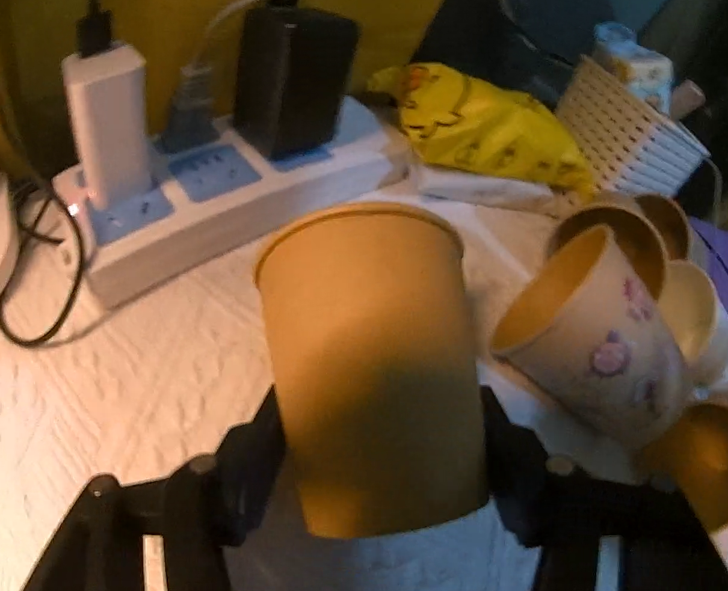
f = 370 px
is the white power strip seen at column 213, row 201 closer than 300 mm to the camera
Answer yes or no.
yes
what is distance of the spot at pixel column 84, row 208 to the camera
Measure in mm. Digits only.
114
Work out how far the spot at pixel column 471, row 579 is from the camera's viewpoint. Measure in mm. Digits only.
101
quick check: the spot at pixel column 234, row 266 or the plain brown paper cup seen at column 369, row 369 closer to cam?
plain brown paper cup seen at column 369, row 369
quick q: the spot at pixel column 404, row 522 under 90 mm from the cam? Answer yes or no.
yes
Please identify which of the spot at pixel column 450, row 254 and the spot at pixel column 435, row 33 is nearest the camera.
spot at pixel column 450, row 254
How far are the spot at pixel column 471, row 579 and the white power strip seen at column 213, row 201 from each other (mm)? Digits only.
179
